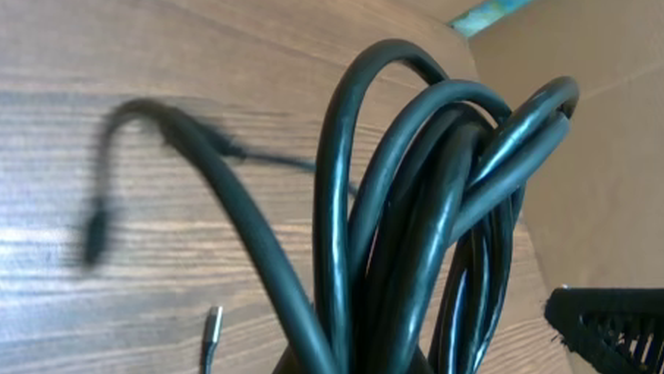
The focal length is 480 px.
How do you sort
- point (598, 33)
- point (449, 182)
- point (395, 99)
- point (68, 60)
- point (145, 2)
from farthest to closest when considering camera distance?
point (598, 33) > point (395, 99) > point (145, 2) > point (68, 60) > point (449, 182)

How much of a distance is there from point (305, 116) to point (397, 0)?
0.358 m

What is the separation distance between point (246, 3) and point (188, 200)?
24.9 cm

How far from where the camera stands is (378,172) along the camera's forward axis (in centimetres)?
9.1

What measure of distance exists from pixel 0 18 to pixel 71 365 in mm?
250

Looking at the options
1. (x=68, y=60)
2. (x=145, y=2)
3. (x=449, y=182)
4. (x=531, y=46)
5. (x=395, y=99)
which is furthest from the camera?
(x=531, y=46)

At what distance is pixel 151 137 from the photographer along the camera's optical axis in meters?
0.404

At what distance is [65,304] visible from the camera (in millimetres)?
327

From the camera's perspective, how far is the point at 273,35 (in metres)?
0.542

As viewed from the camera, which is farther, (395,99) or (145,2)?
(395,99)

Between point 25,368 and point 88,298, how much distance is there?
5.1cm

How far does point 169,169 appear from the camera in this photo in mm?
405

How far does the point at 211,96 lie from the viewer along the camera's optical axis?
1.498ft

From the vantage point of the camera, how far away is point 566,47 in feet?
2.558

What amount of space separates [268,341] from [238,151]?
0.173 m

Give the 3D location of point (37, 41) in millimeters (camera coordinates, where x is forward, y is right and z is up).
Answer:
(366, -221, 110)

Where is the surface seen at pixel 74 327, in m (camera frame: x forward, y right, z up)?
(0.326, -0.167, -0.091)

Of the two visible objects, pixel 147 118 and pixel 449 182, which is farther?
pixel 147 118

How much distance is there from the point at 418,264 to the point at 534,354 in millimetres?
719

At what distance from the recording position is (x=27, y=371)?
11.95 inches

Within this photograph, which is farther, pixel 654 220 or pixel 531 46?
pixel 531 46

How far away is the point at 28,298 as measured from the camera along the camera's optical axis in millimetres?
315

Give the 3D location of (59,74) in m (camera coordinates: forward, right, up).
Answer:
(0.369, -0.206, 0.086)
